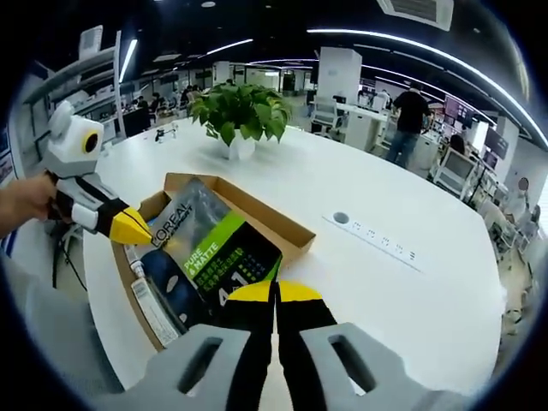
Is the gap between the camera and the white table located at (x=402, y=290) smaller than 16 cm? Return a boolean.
False
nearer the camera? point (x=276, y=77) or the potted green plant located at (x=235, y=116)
The potted green plant located at (x=235, y=116) is closest.
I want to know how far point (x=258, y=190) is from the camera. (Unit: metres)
Somewhere near 0.513 m.
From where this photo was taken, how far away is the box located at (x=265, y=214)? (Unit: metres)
Somewhere near 0.378 m.
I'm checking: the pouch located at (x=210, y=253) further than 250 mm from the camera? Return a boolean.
False
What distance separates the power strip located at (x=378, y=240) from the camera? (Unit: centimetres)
Estimated at 37.1 cm.
